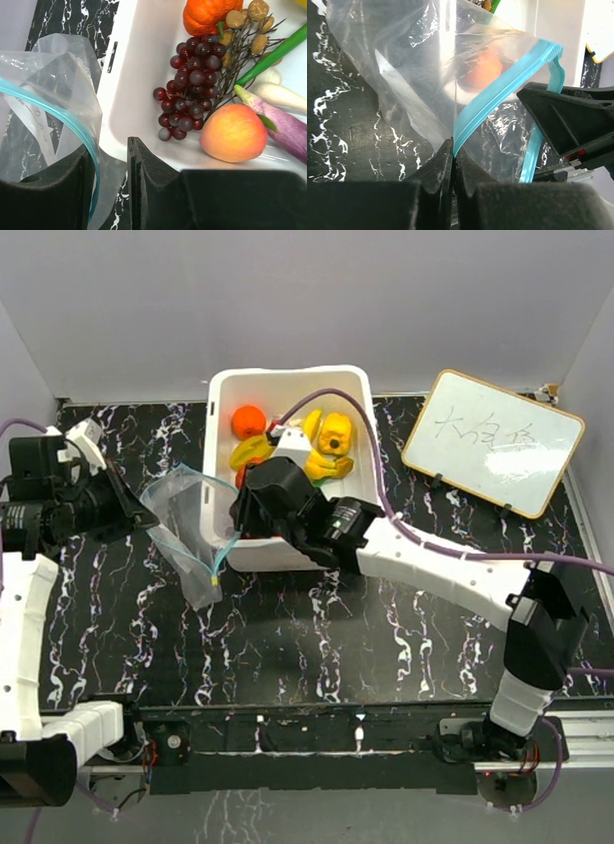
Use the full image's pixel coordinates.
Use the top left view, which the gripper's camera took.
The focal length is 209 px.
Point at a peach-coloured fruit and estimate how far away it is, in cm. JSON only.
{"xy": [233, 133], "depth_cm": 23.4}
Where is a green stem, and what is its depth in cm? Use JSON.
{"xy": [279, 50], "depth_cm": 26.0}
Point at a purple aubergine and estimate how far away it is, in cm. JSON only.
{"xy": [298, 136], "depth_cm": 22.9}
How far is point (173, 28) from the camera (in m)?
0.322
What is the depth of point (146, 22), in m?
0.257
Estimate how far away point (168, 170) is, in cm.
8.5
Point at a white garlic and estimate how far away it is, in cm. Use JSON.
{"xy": [286, 96], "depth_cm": 24.6}
